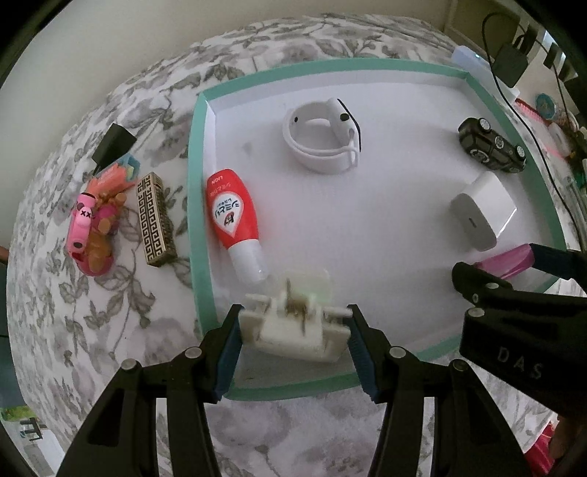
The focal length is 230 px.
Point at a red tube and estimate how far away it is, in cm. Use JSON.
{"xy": [231, 207], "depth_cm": 12.9}
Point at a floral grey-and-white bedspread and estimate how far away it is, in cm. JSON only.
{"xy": [302, 436], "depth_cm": 11.4}
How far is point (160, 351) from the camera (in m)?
0.138
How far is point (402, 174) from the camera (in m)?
0.143
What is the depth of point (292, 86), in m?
0.168
